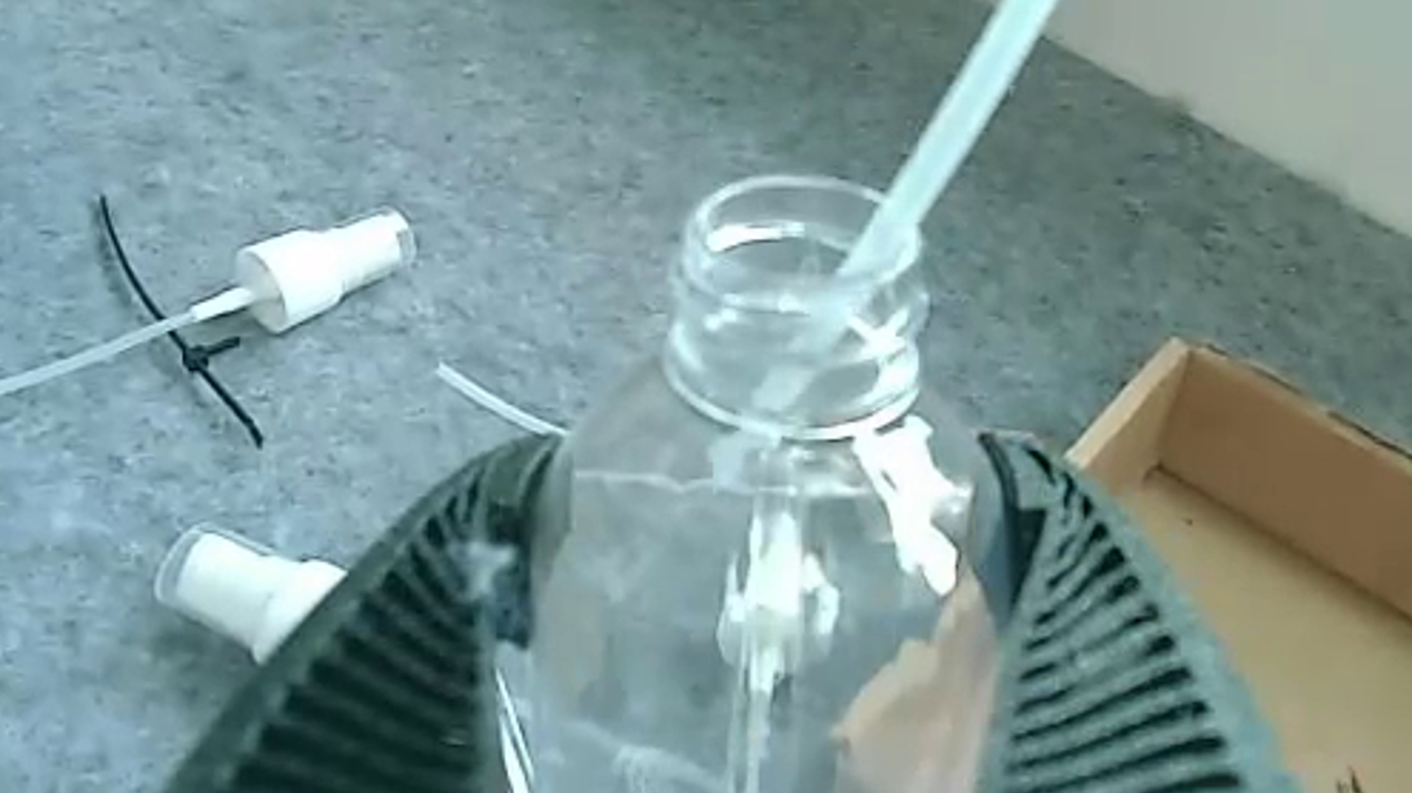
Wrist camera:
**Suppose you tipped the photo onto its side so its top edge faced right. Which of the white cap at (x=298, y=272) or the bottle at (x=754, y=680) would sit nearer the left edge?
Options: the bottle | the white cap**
the bottle

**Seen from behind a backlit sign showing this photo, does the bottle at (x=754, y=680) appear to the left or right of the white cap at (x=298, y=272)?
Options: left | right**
left

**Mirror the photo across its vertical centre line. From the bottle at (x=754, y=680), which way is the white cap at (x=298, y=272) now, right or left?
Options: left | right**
right

